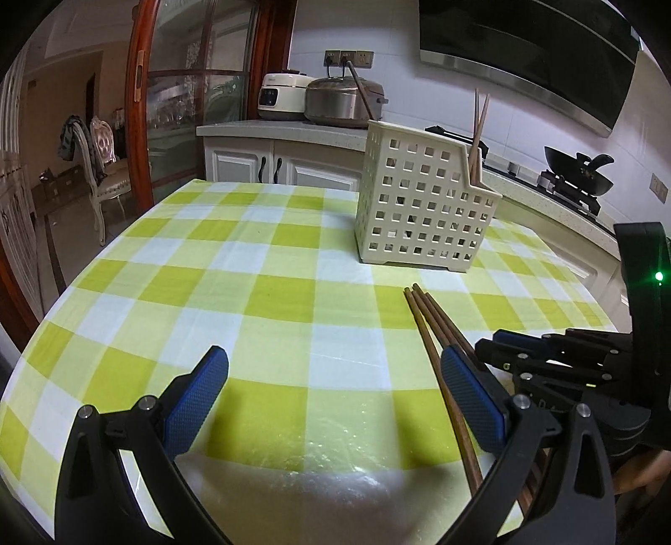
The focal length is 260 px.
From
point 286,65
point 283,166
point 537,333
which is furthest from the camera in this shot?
point 286,65

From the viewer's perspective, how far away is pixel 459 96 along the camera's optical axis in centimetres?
82.6

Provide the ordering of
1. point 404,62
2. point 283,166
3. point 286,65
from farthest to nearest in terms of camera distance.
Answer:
point 286,65, point 404,62, point 283,166

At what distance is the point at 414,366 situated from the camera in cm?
18.0

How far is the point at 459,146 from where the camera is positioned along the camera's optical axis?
7.81 inches

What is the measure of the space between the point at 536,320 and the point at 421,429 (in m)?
0.212

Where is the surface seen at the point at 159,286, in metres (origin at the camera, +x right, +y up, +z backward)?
(-0.172, -0.011, -0.212)

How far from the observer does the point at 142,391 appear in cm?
12.8

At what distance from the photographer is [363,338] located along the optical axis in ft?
0.650

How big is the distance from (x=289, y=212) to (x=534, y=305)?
0.366 meters

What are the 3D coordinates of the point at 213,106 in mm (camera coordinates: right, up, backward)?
(-603, 845, -979)

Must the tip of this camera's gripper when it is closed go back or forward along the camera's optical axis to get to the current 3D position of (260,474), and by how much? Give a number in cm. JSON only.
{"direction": "back", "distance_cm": 2.4}

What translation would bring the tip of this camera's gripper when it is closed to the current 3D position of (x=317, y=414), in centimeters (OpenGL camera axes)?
(-1.0, -5.1, -1.3)

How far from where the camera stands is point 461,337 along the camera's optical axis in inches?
7.96

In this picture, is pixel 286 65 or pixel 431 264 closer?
pixel 431 264

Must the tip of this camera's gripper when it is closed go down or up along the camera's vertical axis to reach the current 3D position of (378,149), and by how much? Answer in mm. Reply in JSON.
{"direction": "up", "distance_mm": 148}

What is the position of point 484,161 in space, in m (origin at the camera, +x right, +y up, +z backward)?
(0.464, 0.356, -0.647)

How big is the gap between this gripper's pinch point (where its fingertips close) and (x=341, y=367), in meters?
0.053

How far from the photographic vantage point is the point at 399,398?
0.515 feet

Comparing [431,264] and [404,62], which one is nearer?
[431,264]

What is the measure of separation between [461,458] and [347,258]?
0.226 meters

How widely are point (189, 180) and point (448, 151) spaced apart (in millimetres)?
1234

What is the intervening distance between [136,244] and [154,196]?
0.879 metres

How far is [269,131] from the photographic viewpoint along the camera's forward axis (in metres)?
0.696

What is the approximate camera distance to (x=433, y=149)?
0.204 m

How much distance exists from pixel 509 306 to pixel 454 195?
145 millimetres

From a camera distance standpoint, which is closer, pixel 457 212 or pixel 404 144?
pixel 404 144
